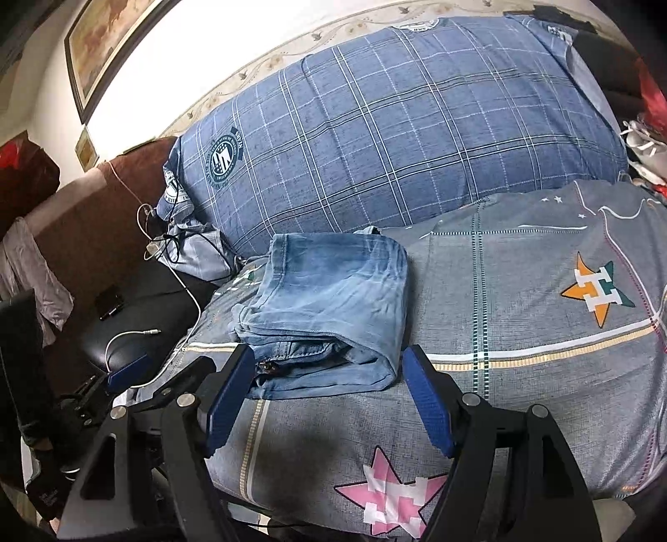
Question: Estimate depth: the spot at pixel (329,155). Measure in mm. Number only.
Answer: 496

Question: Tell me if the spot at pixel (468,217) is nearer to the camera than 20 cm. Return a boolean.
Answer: false

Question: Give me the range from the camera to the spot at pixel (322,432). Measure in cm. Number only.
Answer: 21.0

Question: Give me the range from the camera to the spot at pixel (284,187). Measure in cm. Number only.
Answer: 55.6

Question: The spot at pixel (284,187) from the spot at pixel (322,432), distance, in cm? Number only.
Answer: 50.4

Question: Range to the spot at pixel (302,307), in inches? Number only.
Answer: 9.8

